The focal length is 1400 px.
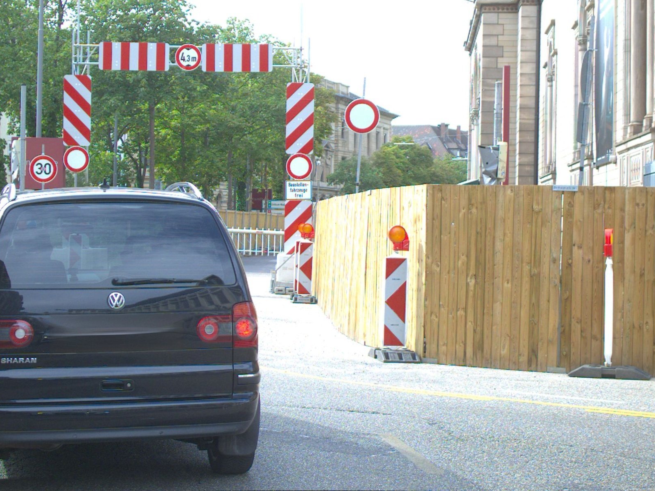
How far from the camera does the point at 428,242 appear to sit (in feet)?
52.9

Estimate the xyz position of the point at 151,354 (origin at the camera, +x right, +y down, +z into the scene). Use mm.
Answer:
(-928, 572, 7397)

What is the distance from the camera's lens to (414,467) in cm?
902

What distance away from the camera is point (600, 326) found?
14.9 meters

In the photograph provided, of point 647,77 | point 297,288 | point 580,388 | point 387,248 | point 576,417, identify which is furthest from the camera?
point 297,288

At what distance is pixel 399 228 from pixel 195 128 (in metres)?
39.1

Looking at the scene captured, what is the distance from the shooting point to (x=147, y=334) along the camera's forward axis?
7.34 m

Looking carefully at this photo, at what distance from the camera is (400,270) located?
16004 millimetres

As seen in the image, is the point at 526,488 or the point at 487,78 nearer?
the point at 526,488

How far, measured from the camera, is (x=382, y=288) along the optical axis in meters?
18.0

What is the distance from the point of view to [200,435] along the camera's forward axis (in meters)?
7.37

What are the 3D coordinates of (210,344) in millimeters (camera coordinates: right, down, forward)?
(-618, 519, 7388)

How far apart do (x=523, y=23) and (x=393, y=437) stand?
41.5 metres

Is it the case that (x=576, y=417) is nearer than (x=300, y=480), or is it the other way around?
(x=300, y=480)

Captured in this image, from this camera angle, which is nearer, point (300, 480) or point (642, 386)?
point (300, 480)

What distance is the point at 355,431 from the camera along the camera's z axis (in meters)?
10.3

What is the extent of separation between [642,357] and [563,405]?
9.86 feet

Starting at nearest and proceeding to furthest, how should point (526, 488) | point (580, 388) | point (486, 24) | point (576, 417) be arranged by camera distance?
point (526, 488), point (576, 417), point (580, 388), point (486, 24)

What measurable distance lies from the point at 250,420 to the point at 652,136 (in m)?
18.5

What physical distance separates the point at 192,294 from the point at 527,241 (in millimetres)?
8335

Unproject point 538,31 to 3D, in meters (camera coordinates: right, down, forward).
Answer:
(7.22, -7.27, 48.12)

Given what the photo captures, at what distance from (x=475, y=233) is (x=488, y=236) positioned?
156 mm

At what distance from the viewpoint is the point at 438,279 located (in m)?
15.7
